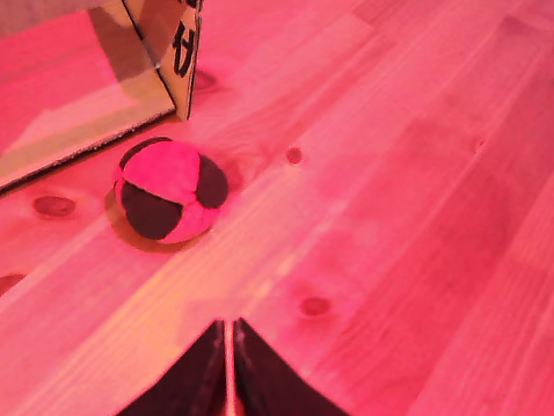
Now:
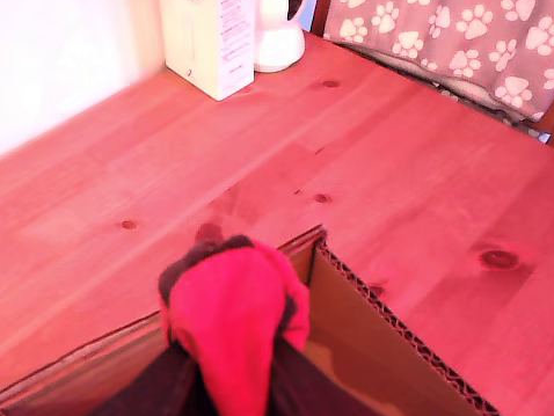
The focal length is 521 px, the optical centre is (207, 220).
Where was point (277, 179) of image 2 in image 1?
out of view
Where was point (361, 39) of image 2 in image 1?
out of view
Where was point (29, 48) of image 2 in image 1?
out of view
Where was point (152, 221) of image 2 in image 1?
out of view
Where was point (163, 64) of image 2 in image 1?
out of view
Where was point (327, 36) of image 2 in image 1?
out of view
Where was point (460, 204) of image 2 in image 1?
out of view
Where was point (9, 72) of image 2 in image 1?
out of view
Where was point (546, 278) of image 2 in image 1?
out of view
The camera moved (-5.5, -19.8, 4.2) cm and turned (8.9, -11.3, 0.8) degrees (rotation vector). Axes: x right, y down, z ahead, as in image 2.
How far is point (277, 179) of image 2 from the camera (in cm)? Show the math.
Match in image 1: out of view, so can't triangulate
Depth ≈ 48.1 cm
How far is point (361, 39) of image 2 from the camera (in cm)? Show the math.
Match in image 1: out of view, so can't triangulate
Depth ≈ 57.7 cm
